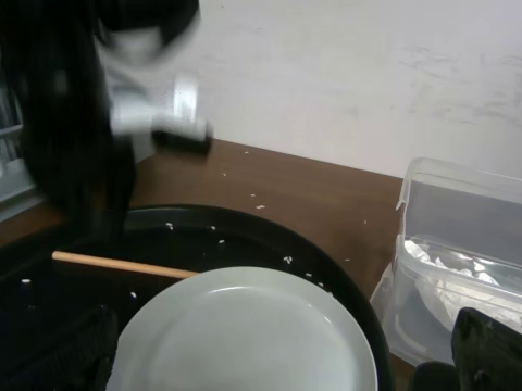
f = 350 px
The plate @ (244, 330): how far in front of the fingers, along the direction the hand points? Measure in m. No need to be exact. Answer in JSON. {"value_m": 0.14}
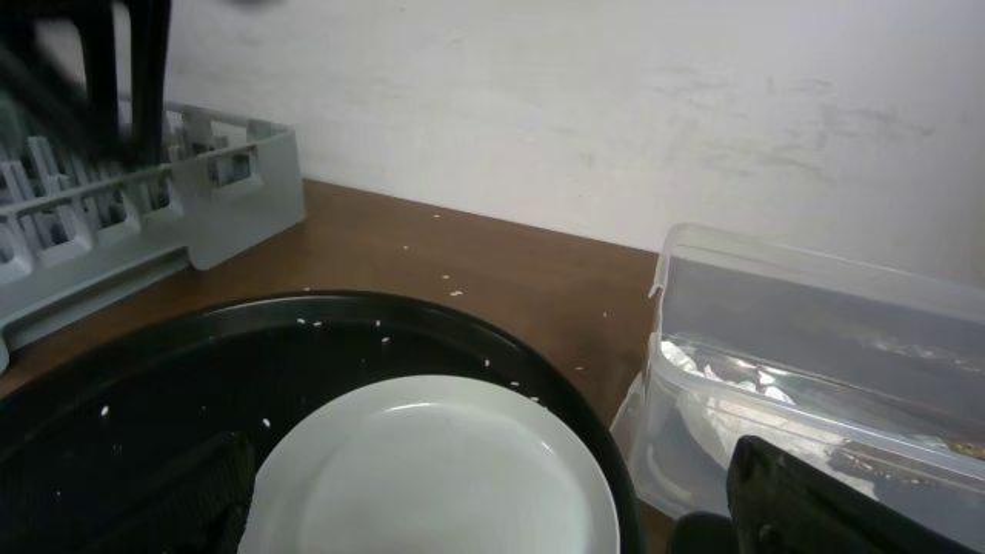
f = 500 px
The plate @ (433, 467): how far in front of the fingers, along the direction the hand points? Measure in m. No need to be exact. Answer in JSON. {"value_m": 0.15}
